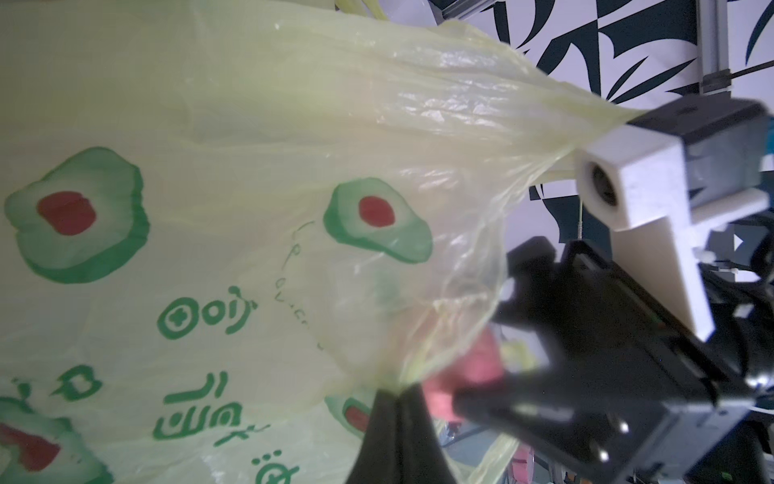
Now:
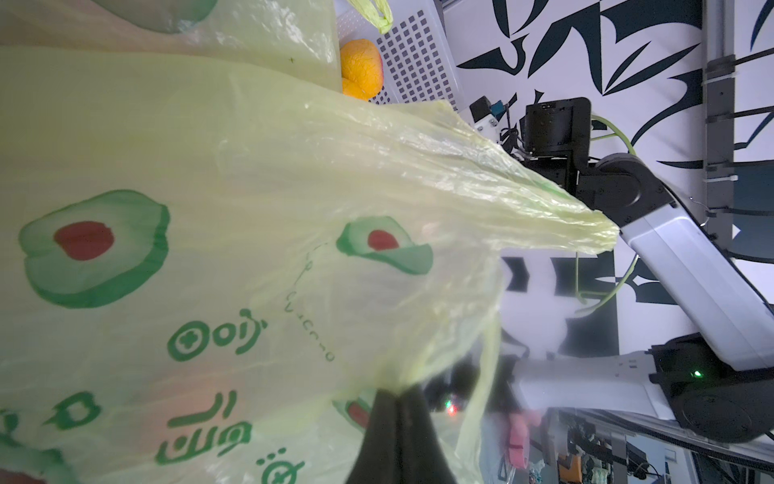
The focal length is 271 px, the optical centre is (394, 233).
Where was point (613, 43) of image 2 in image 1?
[611, 58]
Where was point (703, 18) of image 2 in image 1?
[698, 34]
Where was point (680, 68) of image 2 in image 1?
[677, 82]
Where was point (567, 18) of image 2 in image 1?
[566, 34]
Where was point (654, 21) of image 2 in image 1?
[650, 38]
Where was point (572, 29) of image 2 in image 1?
[571, 45]
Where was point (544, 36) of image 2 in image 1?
[544, 52]
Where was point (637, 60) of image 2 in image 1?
[635, 74]
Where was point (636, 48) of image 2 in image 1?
[634, 62]
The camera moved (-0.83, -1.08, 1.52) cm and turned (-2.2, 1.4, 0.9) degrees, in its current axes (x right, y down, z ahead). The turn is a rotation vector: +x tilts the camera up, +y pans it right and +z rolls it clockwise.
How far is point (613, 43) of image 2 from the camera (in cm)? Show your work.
Same point in image 1: (611, 58)
Lens distortion: small, but non-square pixels can throw off triangulation
Depth ≈ 52.2 cm
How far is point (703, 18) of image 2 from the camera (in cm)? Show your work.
Same point in image 1: (698, 34)
Lens distortion: small, but non-square pixels can throw off triangulation
Depth ≈ 44.5 cm
